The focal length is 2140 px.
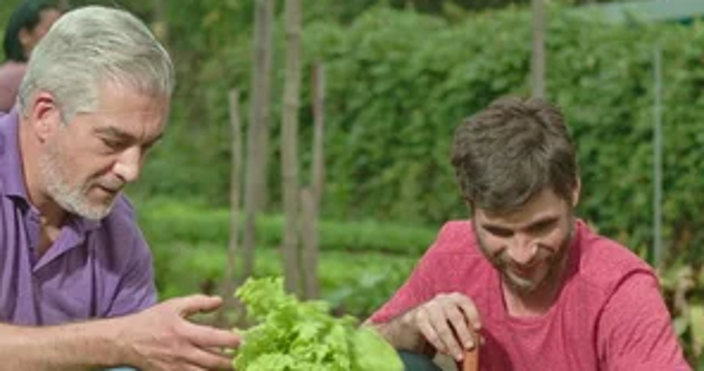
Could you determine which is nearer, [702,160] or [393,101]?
[702,160]

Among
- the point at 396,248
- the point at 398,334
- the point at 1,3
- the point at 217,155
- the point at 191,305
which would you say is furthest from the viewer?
the point at 1,3

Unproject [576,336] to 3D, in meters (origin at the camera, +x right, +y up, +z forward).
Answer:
(0.59, -0.40, 5.66)

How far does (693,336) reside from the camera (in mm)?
10631

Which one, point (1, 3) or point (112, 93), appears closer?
point (112, 93)

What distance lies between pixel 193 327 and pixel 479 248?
1.10 m

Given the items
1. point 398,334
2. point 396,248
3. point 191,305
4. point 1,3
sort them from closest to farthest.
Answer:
point 191,305 → point 398,334 → point 396,248 → point 1,3

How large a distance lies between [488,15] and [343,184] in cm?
318

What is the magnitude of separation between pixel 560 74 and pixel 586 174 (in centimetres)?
142

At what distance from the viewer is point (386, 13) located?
1137 inches

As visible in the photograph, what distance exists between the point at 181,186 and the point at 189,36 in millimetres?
3127

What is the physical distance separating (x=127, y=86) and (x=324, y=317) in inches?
28.6

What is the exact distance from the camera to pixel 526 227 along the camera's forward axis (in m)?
5.48

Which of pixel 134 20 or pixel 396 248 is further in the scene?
pixel 396 248

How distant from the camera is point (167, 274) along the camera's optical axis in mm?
15228

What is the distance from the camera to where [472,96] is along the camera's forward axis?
24990 millimetres

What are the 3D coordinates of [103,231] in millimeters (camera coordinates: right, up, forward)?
(-640, -119, 5498)

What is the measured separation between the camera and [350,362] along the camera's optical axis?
5.14 m

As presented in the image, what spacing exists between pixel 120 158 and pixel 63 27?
0.36 m

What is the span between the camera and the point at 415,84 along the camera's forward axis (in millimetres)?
26625

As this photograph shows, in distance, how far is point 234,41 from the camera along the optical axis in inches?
1330

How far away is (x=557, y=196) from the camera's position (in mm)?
5499

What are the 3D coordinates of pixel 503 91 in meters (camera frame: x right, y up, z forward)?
(1.73, 1.08, 24.70)
